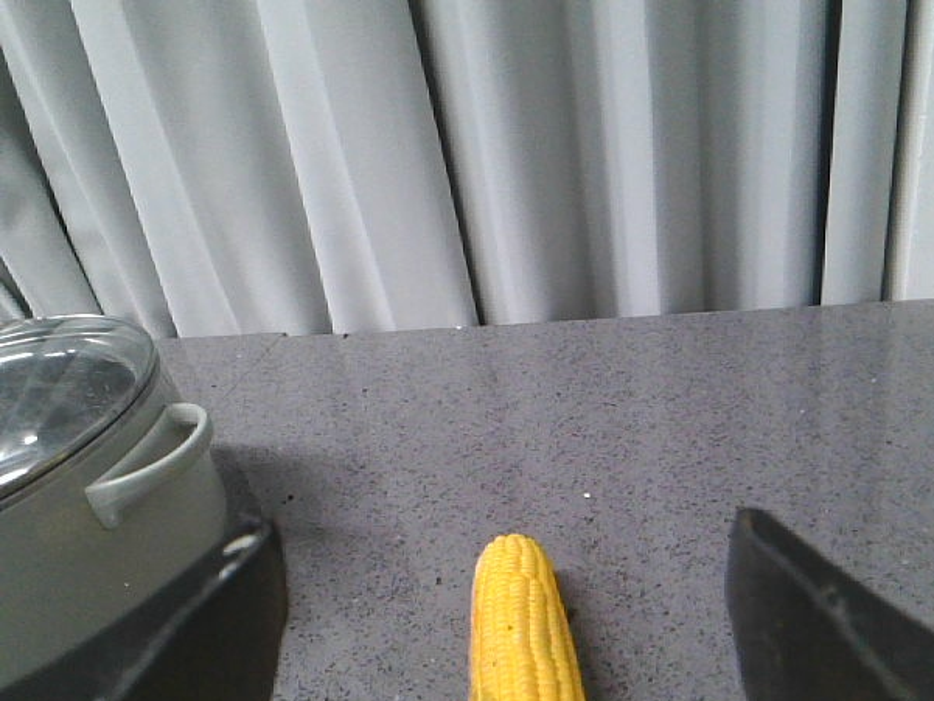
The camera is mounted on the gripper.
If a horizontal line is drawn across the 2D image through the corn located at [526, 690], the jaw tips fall above it.
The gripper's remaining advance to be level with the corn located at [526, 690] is 14.1 cm.
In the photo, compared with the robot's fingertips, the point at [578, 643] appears lower.
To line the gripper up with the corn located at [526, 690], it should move 1.0 cm right and 16.2 cm down.
